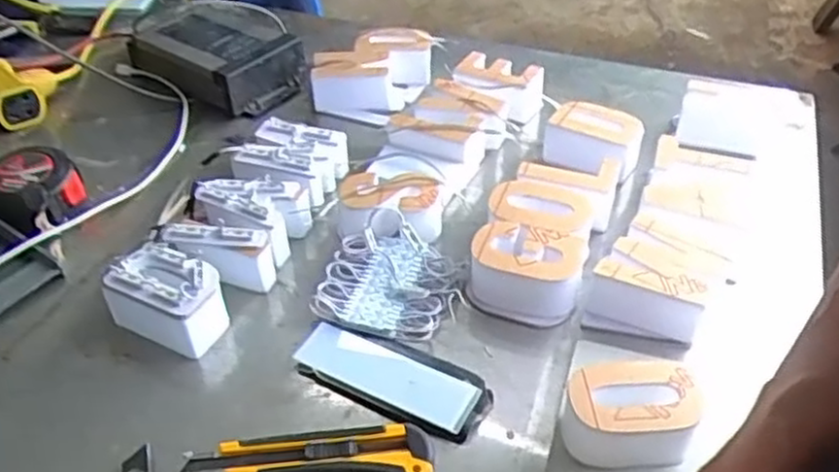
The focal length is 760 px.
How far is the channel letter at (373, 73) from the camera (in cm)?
83.6
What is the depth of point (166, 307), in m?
0.56
